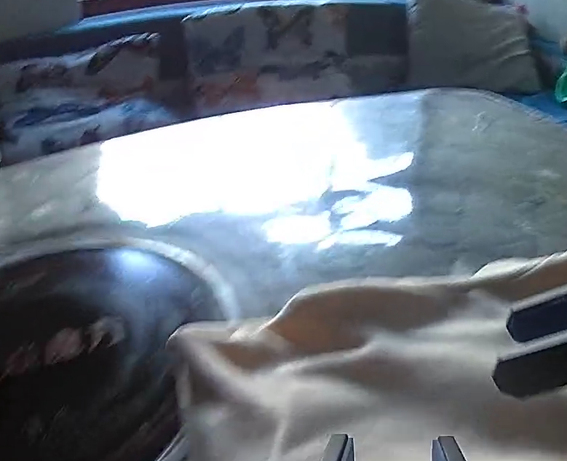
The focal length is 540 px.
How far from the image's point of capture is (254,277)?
0.324 m

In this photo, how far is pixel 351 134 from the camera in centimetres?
56.9

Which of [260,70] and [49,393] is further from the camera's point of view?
[260,70]

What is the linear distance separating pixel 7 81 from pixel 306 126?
1505 millimetres

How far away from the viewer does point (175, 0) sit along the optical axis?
7.227 feet

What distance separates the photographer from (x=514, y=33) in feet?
7.240

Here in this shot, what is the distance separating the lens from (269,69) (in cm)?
191.8

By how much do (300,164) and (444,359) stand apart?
1.005ft

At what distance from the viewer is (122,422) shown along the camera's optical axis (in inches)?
9.12

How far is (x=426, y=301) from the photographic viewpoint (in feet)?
0.827

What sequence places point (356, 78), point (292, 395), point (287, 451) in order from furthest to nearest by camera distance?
point (356, 78) → point (292, 395) → point (287, 451)

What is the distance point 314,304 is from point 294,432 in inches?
3.14

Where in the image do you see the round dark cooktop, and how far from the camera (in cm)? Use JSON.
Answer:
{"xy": [27, 387], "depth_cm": 25.5}

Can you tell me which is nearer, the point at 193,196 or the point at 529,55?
the point at 193,196

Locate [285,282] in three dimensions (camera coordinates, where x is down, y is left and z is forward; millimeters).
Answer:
(31, -1, 317)

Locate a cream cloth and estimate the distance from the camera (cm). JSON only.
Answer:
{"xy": [389, 357], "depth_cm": 21.2}

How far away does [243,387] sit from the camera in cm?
21.7

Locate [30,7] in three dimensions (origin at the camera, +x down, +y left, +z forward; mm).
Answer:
(-859, 984, 1761)

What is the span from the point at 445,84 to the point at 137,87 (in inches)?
48.91
